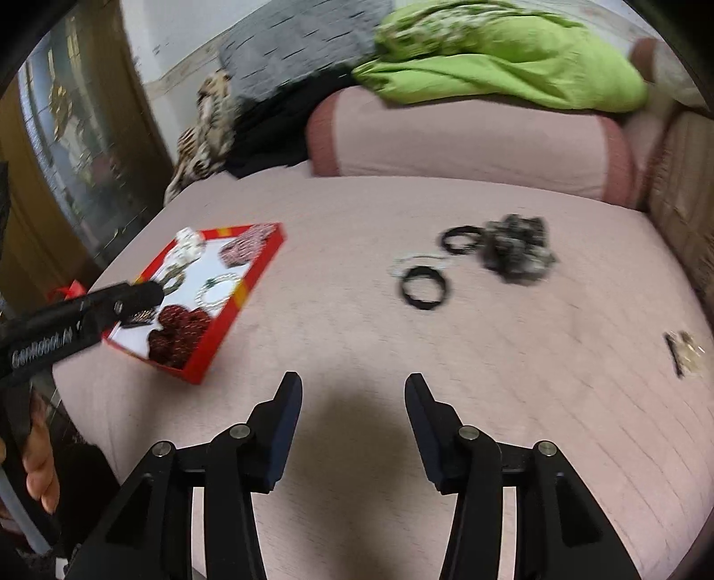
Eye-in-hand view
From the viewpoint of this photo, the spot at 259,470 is 0.065 m away.
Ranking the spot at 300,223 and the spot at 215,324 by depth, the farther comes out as the spot at 300,223.
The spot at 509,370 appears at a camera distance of 0.213 m.
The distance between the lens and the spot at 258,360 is 0.267 m.
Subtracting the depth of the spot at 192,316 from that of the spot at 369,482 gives -0.099 m.
